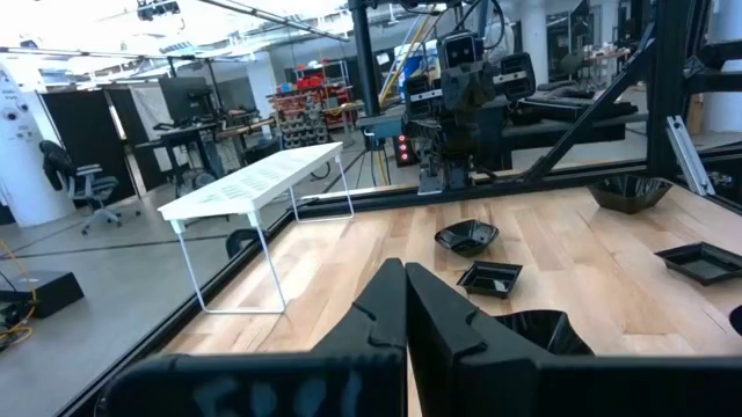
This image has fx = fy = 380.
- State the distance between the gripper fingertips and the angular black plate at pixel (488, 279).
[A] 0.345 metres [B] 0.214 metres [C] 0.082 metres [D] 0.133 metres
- [A]
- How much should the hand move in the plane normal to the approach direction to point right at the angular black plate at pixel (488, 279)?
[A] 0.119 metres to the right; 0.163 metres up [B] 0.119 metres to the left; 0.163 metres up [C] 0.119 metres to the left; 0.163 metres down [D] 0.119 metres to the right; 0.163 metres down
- [D]
